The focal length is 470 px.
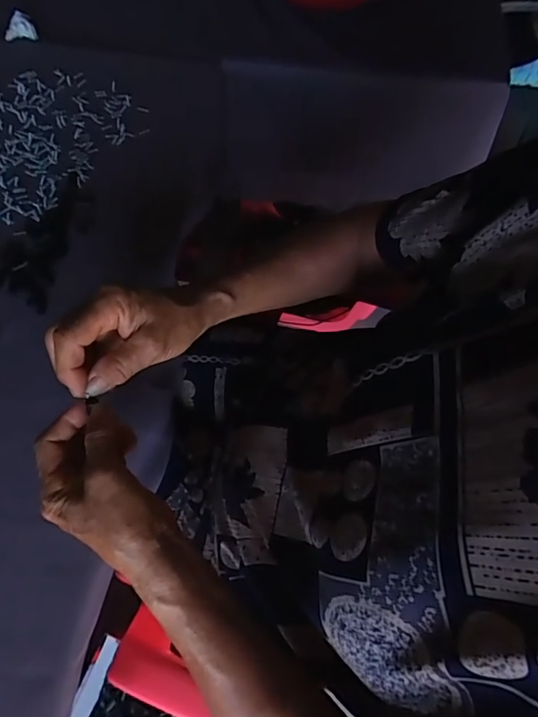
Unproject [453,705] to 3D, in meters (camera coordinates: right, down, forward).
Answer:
(0.086, 0.165, 0.241)

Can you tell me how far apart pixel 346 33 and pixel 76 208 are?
18.93 inches

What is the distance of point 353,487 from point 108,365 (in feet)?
0.592

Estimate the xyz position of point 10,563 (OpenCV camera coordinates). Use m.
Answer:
(-0.212, 0.166, 0.366)

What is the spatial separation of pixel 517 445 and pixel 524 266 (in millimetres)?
104

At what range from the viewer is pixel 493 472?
0.230 meters

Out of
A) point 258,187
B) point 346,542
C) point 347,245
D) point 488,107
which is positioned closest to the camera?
point 346,542

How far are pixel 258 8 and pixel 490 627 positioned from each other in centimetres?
73.2

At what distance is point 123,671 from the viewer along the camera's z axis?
0.380 m

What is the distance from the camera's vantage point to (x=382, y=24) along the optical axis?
0.677 m

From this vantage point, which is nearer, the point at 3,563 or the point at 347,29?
the point at 3,563

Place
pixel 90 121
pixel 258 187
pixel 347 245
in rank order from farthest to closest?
1. pixel 258 187
2. pixel 90 121
3. pixel 347 245

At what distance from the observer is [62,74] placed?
1.822ft

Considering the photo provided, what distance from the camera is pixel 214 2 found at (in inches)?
24.71

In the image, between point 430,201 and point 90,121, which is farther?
point 90,121

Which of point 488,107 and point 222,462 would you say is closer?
point 222,462

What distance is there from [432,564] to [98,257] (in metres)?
0.407

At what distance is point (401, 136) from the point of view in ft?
2.305

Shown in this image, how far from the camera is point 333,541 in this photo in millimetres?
307

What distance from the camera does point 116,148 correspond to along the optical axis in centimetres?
52.1

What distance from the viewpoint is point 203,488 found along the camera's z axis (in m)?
0.487

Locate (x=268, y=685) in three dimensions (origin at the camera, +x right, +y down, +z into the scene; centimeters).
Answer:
(-0.3, 20.2, 30.1)

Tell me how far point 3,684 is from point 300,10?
805 millimetres
